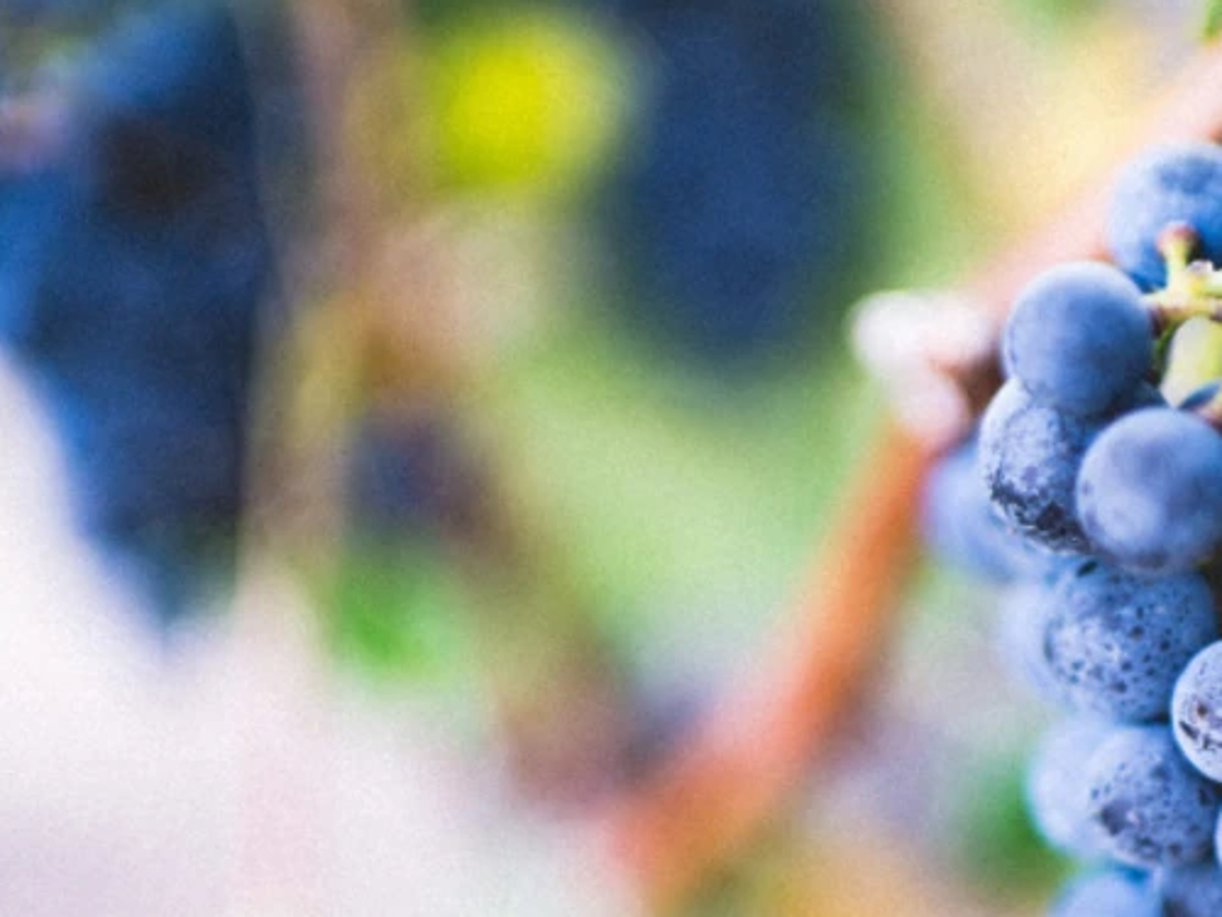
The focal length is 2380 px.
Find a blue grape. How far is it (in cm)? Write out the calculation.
Position in the image: (1037, 465)
Opposite edges: (1017, 380), (1039, 548)
Size in pixels = sqrt((1039 - 1017)**2 + (548 - 380)**2) = 169 px
Real size ~ 1.3 cm
Distance = focal length * real size / size in pixels = 2380 * 1.3 / 169 = 18.3 cm
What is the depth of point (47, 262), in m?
0.347
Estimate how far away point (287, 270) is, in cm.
37.9
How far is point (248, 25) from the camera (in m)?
0.372
